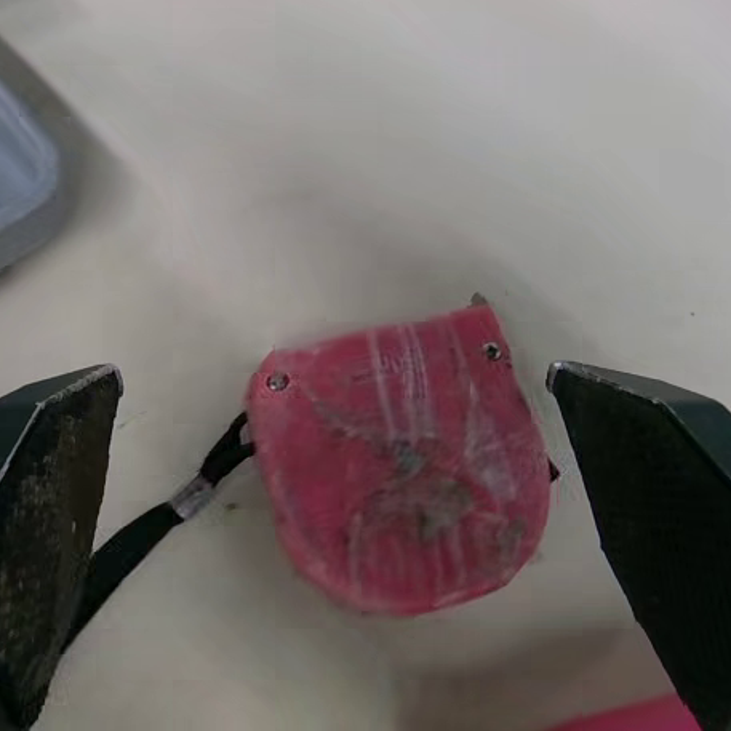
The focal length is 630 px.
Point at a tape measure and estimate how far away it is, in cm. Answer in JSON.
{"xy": [403, 474], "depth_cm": 11.8}
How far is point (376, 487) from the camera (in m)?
0.12
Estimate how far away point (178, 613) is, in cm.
11.5
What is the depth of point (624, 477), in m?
0.08
